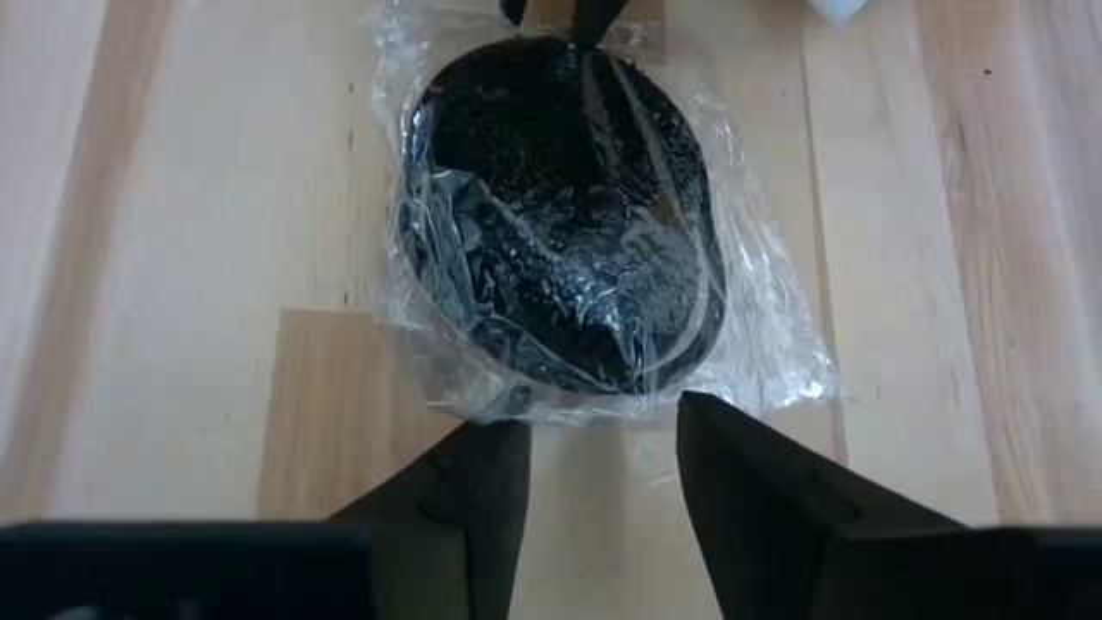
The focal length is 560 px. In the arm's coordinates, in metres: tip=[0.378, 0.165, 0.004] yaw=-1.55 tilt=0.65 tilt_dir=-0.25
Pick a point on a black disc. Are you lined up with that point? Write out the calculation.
Black disc: at (557, 231)
Going straight down, the gripper lands at: (593, 411)
Offset right in the picture ≈ -0.009 m
Offset up in the picture ≈ 0.037 m
Picture right, in the arm's axes = (cos(yaw), sin(yaw)) = (cos(-1.55), sin(-1.55)) = (0.021, -1.000)
Picture up, in the arm's axes = (-sin(yaw), cos(yaw)) = (1.000, 0.021)
Move = offset right · picture right + offset up · picture up = -0.009 · (0.021, -1.000) + 0.037 · (1.000, 0.021) = (0.037, 0.010) m
Target = tip + move = (0.378, 0.165) + (0.037, 0.010) = (0.415, 0.175) m
Length of the move = √(0.037² + 0.010²) = 0.038 m
Lined up (within 0.02 m)? 0.038 ≥ 0.02, so no
